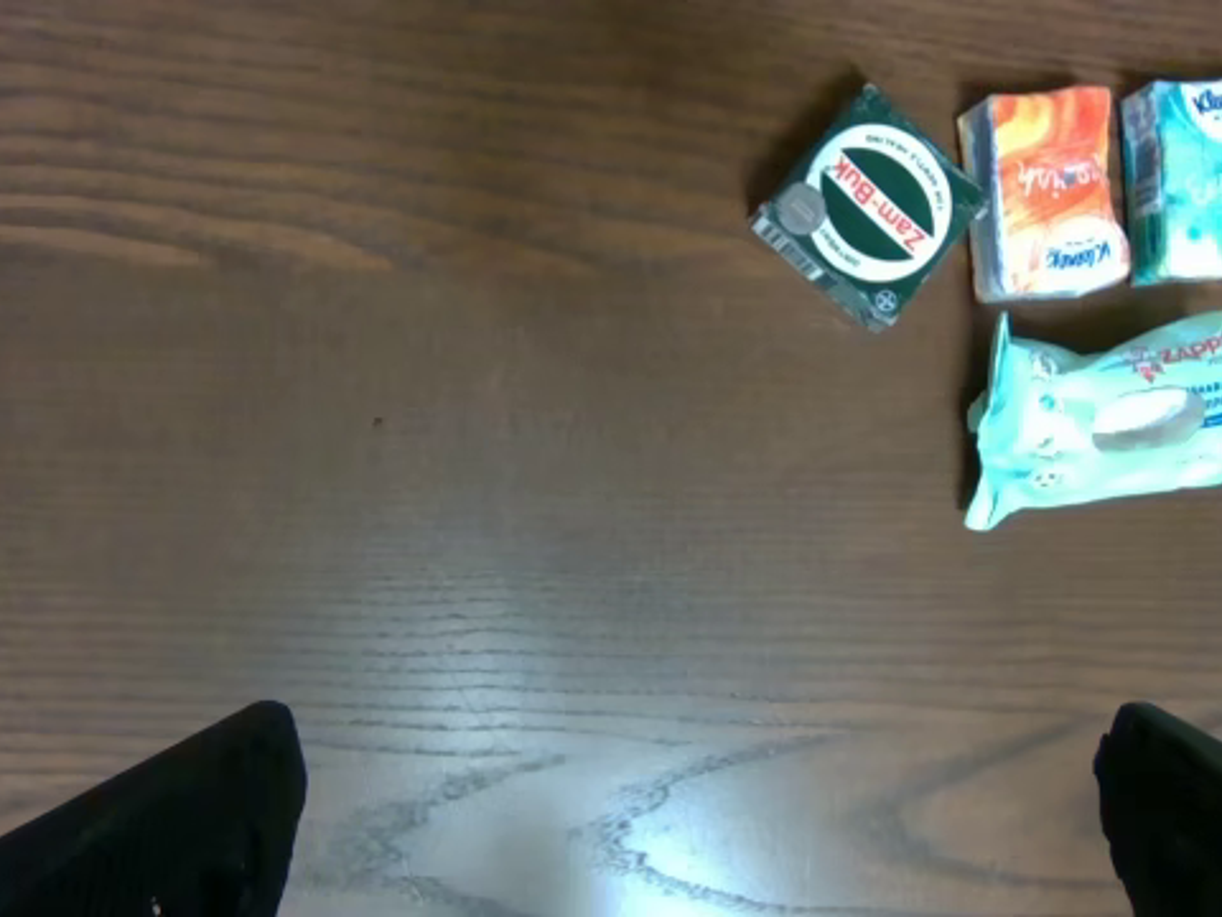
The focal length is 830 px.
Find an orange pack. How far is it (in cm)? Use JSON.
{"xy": [1034, 138], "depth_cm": 29.7}
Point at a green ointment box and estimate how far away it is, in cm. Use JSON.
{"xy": [877, 205], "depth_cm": 29.5}
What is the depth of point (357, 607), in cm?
30.0
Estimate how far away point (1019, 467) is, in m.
0.306
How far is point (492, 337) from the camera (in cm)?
30.2
